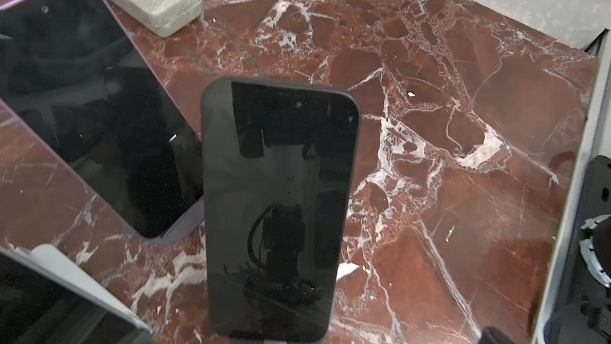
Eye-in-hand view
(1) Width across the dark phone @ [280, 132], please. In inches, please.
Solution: 2.8in
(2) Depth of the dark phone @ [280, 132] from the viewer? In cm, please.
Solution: 15.0cm, roughly.
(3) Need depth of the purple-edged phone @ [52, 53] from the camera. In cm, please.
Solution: About 17.2cm.
